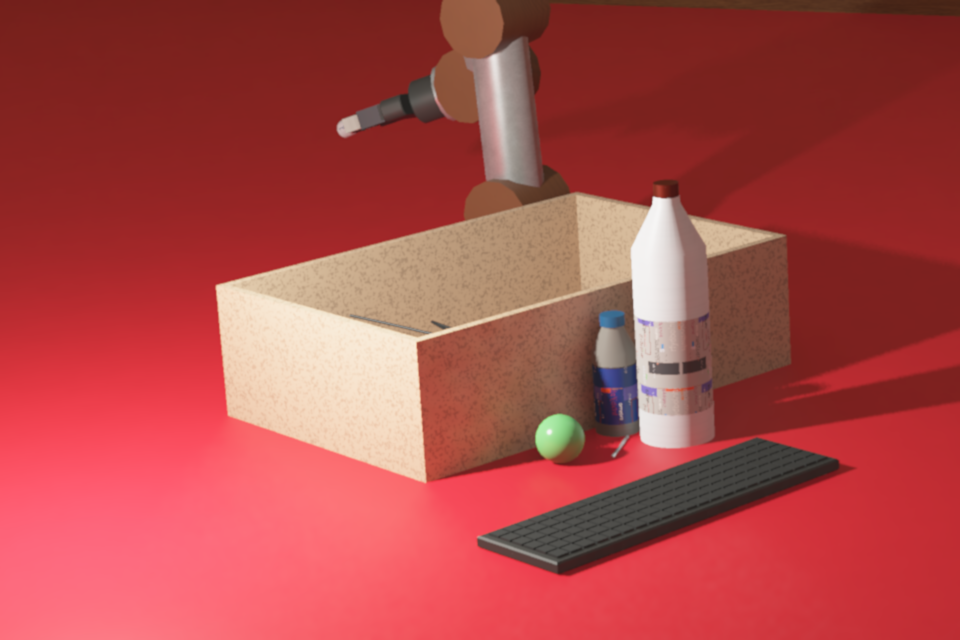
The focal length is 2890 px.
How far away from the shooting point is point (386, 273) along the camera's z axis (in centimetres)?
375.7

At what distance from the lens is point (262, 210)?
4716mm

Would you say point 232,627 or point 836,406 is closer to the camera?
point 232,627

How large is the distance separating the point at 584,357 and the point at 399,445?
262mm

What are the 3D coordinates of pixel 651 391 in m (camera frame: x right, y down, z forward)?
(0.202, 0.084, 3.404)

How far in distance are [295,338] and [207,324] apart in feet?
1.967

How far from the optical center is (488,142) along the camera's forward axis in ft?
13.267

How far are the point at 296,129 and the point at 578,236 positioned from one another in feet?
4.788

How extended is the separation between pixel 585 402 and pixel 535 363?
100 mm

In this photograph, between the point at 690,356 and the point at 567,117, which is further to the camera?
the point at 567,117

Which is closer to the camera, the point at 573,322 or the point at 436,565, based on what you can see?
the point at 436,565

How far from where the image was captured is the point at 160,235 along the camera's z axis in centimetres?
459.5

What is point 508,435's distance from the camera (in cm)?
341.6

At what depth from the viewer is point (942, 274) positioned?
4075mm

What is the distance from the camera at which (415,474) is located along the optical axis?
335.9cm

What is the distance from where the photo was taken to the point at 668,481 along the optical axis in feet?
10.647

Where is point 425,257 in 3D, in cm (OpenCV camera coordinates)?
(-7.1, -8.2, 379.4)

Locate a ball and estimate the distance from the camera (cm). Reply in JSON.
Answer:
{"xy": [560, 438], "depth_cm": 335.2}
